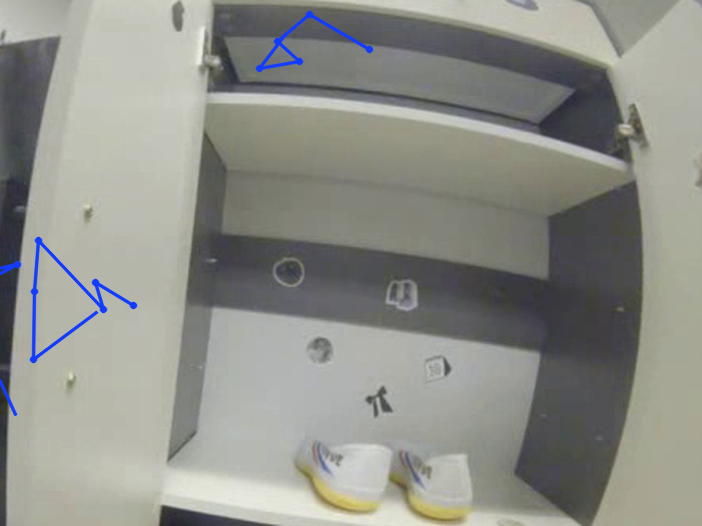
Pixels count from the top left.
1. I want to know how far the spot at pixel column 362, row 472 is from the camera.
455 mm.
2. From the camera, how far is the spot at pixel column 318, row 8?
486 mm.
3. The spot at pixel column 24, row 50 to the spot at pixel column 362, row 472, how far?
1289 mm.
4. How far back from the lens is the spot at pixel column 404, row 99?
701 mm.
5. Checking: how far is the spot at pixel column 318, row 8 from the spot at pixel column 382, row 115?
165 mm.
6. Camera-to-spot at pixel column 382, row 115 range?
452 mm.
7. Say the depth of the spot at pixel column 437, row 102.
698 mm.
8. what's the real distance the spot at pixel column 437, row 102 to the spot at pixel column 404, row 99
48 mm.
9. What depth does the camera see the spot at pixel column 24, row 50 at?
1009 mm.
